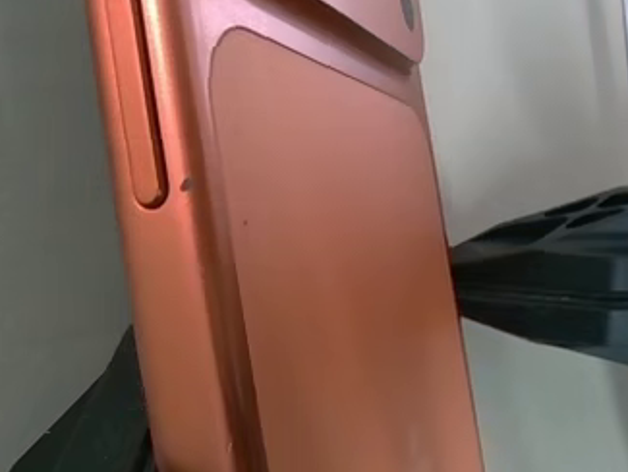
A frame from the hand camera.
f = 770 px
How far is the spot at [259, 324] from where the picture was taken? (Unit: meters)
0.066 m
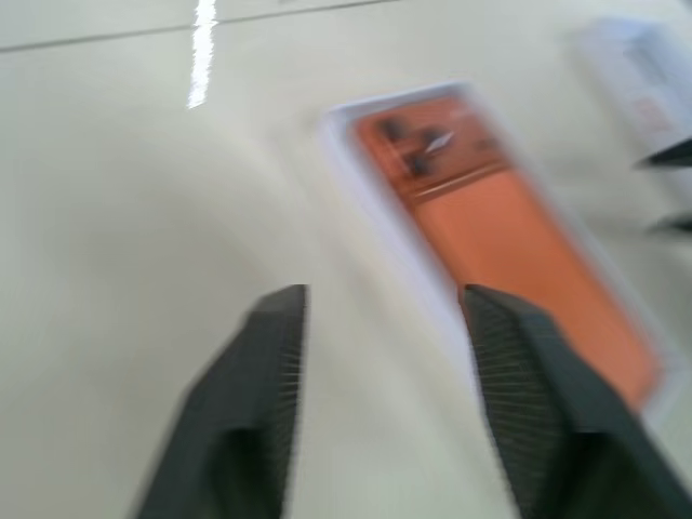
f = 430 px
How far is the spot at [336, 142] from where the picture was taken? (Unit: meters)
0.208 m
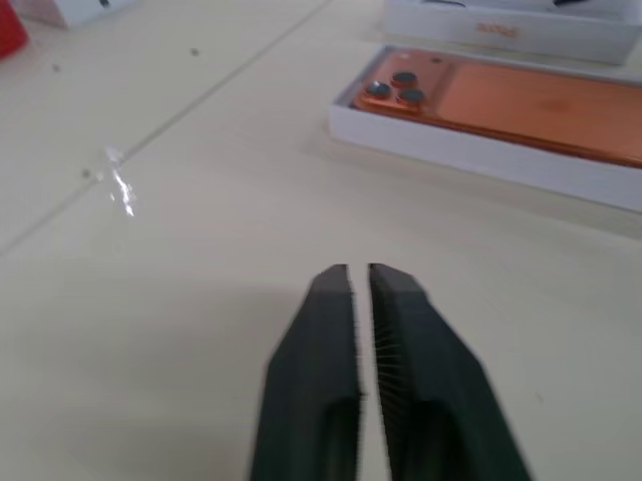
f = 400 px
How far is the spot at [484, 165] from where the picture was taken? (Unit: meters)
0.200 m
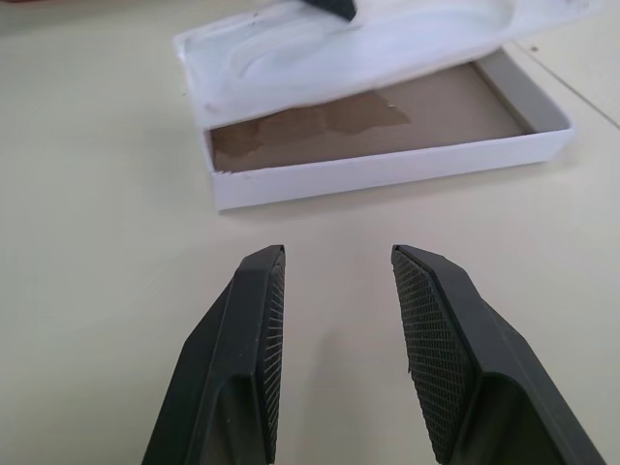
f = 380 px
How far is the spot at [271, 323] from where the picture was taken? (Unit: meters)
0.068 m
